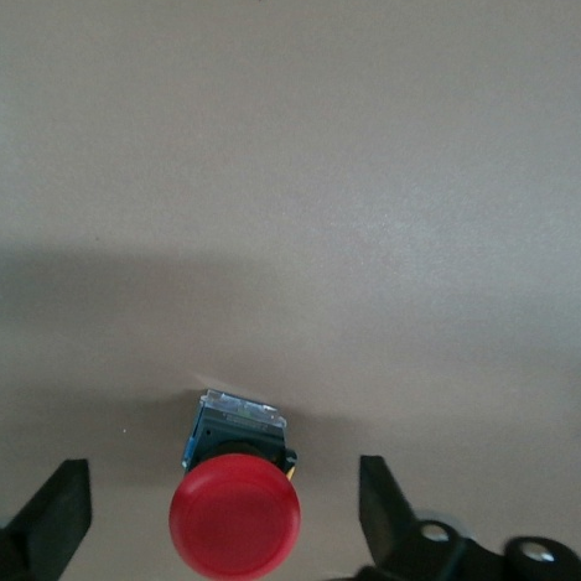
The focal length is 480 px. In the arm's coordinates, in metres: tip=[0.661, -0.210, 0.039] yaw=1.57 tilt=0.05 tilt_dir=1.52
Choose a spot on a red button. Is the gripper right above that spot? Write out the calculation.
Red button: at (234, 517)
Where the gripper would land: (226, 470)
Offset right in the picture ≈ 0.003 m
Offset up in the picture ≈ 0.001 m
Picture right, in the arm's axes = (cos(yaw), sin(yaw)) = (cos(1.57), sin(1.57)) = (0.001, 1.000)
Picture up, in the arm's axes = (-sin(yaw), cos(yaw)) = (-1.000, 0.001)
Move = offset right × picture right + offset up × picture up = 0.003 × (0.001, 1.000) + 0.001 × (-1.000, 0.001) = (-0.001, 0.003) m
New position = tip + move = (0.661, -0.210) + (-0.001, 0.003) = (0.660, -0.207) m
Length of the move = √((-0.001)² + 0.003²) = 0.003 m
Lined up (within 0.02 m)? 0.003 < 0.02, so yes
